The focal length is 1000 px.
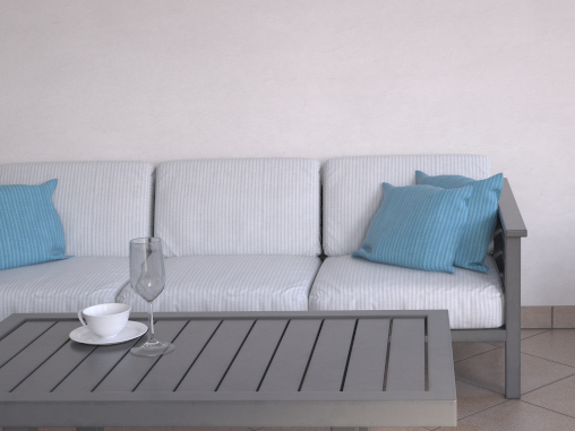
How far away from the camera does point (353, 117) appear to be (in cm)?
409

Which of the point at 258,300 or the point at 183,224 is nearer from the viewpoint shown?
the point at 258,300

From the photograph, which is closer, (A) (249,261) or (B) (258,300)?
(B) (258,300)

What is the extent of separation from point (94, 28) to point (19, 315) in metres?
1.61

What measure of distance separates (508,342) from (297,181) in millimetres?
1081

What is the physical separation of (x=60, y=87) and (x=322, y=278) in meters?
1.47

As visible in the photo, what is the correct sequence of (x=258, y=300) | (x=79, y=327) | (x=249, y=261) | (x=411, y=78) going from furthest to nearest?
(x=411, y=78) → (x=249, y=261) → (x=258, y=300) → (x=79, y=327)

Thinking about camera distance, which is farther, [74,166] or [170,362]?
[74,166]

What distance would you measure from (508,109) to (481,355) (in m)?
1.00

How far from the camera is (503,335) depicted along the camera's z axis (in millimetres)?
3347

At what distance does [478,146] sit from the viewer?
4.05 m

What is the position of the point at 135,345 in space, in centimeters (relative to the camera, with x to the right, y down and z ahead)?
(-39, 33, 261)

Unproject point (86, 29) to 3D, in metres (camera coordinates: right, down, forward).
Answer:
(-0.82, -0.76, 4.18)

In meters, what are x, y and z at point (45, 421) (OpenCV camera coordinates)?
(-0.53, 0.45, 2.24)

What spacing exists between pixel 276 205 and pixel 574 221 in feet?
4.02

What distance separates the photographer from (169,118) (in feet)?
13.8

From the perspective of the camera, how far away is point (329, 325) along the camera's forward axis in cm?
272

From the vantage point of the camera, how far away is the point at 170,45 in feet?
13.6

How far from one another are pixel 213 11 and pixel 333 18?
0.49m

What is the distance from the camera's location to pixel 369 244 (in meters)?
3.68

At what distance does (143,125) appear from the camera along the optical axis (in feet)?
13.8

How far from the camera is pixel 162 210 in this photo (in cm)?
400

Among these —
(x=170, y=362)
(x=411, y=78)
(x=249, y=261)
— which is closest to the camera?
(x=170, y=362)
